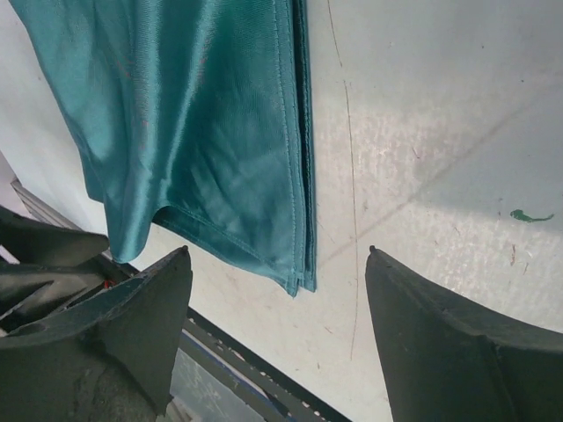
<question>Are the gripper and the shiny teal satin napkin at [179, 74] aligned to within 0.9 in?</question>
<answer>no</answer>
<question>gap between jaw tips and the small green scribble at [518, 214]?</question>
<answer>8.7 cm, roughly.</answer>
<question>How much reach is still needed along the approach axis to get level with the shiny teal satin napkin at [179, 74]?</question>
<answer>About 10.0 cm along the axis.</answer>
